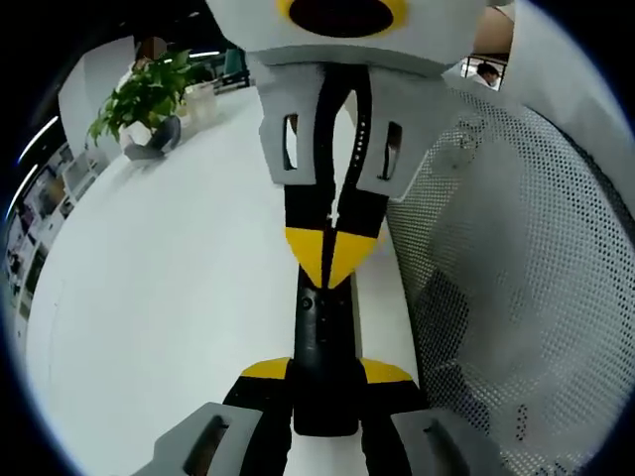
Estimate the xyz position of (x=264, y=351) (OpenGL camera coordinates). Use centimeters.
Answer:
(-4.5, -6.6, -13.0)

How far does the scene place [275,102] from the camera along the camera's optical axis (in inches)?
2.86

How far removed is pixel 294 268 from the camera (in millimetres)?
170

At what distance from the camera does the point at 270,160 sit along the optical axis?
0.300 feet

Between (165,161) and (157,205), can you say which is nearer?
(157,205)

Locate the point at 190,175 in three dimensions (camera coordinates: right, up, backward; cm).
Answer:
(-23.0, 13.6, -27.5)

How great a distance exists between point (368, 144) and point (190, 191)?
0.897 feet

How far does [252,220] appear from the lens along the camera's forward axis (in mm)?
203

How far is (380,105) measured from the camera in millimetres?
68

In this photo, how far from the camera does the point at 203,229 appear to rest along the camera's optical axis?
19.8cm

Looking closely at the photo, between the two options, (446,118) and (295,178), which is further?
(295,178)

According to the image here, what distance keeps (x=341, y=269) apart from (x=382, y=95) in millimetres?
95

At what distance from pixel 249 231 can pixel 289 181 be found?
11.4cm

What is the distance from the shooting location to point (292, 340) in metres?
0.136

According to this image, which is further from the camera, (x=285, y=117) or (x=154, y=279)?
(x=154, y=279)

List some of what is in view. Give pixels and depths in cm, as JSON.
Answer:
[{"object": "white table", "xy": [168, 297], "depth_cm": 15.1}]

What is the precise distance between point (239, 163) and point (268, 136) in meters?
0.241

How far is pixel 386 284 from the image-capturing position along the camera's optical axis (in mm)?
160
